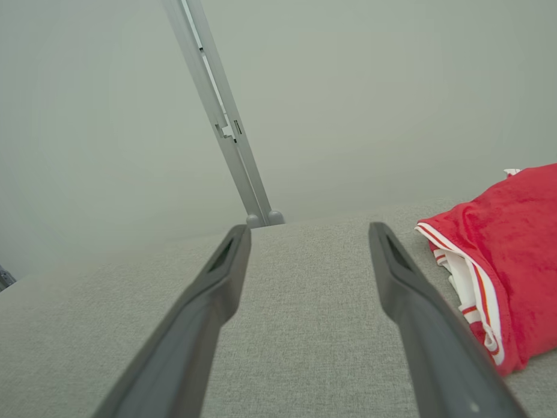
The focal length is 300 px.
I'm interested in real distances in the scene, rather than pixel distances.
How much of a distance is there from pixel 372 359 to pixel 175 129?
2.393ft

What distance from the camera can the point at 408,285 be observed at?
0.258 ft

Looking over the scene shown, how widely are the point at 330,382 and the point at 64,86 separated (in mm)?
927

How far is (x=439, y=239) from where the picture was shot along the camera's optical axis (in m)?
0.29

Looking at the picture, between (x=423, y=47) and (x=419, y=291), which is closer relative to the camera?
(x=419, y=291)

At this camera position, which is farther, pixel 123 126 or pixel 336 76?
pixel 123 126

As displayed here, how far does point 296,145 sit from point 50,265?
1.00 metres

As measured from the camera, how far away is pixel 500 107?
623 millimetres

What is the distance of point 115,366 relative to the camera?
0.31 m

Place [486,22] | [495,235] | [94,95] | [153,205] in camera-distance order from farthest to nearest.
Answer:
[153,205], [94,95], [486,22], [495,235]

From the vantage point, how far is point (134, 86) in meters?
0.75

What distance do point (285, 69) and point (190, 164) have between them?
0.36m

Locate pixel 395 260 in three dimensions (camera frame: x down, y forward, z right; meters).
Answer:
(0.016, 0.088, 0.036)

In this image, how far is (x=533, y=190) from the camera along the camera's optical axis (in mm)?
265

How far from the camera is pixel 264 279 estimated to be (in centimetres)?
36.3

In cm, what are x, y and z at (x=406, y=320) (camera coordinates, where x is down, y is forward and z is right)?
(2.9, 7.5, 3.4)

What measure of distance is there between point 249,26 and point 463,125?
53.2 centimetres

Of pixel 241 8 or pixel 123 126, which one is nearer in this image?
pixel 241 8

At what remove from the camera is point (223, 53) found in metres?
0.68

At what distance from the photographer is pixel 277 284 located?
0.35 m

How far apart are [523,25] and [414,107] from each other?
255 mm

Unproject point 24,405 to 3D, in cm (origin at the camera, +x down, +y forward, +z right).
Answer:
(20.1, 30.5, -26.0)

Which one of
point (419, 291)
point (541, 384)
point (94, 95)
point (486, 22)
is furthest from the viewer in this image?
point (94, 95)
